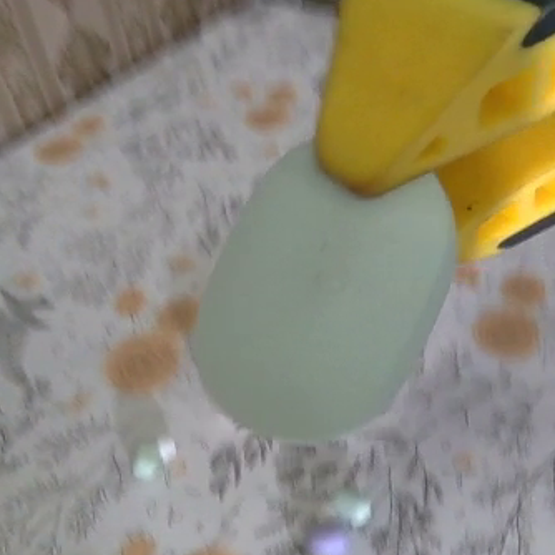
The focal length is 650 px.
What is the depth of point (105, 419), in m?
0.365
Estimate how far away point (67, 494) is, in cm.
33.5
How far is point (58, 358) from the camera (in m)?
0.398
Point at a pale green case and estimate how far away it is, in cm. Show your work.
Pixel: (329, 283)
Edges: (265, 435), (365, 199)
Apparent size = sqrt((365 - 265)^2 + (435 - 199)^2) = 256 px
Physical size ≈ 4.6 cm
Depth = focal length * physical size / apparent size = 650 * 4.6 / 256 = 11.7 cm
